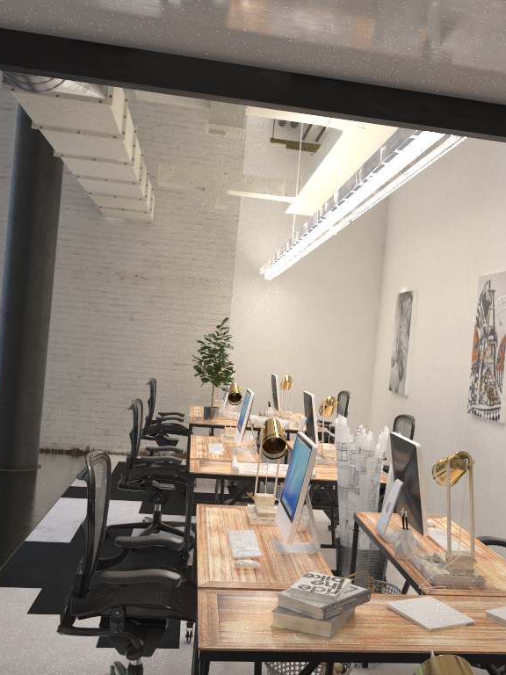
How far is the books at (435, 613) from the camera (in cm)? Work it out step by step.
Endpoints: (386, 602), (474, 621)
True span ≈ 30.8 cm
Span in the image = √((474 − 386)² + (621 − 602)²) = 90 px
Focal length ≈ 780 px
Distance = focal length × true span ÷ span in the image = 780 × 30.8 ÷ 90 = 266.9 cm
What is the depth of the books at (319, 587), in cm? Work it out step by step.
Endpoints: (289, 592), (351, 581)
True span ≈ 20.5 cm
Span in the image = √((351 − 289)² + (592 − 581)²) = 63 px
Distance = focal length × true span ÷ span in the image = 780 × 20.5 ÷ 63 = 253.8 cm
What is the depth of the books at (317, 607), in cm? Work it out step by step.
Endpoints: (278, 604), (370, 600)
True span ≈ 30.0 cm
Span in the image = √((370 − 278)² + (604 − 600)²) = 92 px
Distance = focal length × true span ÷ span in the image = 780 × 30.0 ÷ 92 = 254.3 cm
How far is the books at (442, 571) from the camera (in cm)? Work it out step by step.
Endpoints: (410, 559), (483, 584)
True span ≈ 31.8 cm
Span in the image = √((483 − 410)² + (584 − 559)²) = 77 px
Distance = focal length × true span ÷ span in the image = 780 × 31.8 ÷ 77 = 322.1 cm
